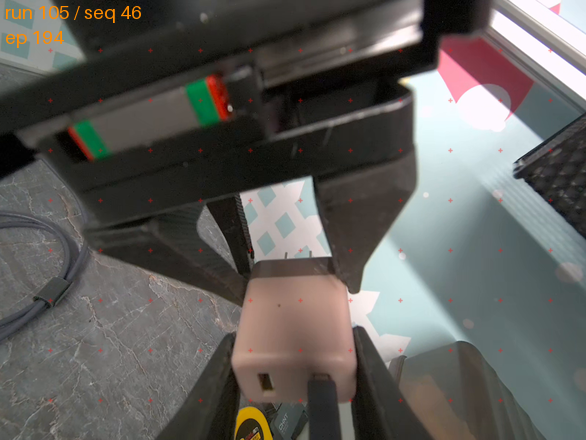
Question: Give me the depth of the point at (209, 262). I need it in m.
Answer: 0.080 m

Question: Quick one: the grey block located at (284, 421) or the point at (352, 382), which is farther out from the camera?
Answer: the grey block located at (284, 421)

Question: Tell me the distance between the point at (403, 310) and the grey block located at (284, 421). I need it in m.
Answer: 0.186 m

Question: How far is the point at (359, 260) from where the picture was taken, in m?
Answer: 0.076 m

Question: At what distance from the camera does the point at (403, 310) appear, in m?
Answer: 0.317 m

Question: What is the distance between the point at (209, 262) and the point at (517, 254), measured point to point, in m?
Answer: 0.310 m

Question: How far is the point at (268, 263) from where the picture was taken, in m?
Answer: 0.104 m

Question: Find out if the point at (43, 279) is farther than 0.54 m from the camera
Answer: no

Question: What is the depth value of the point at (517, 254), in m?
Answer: 0.255 m

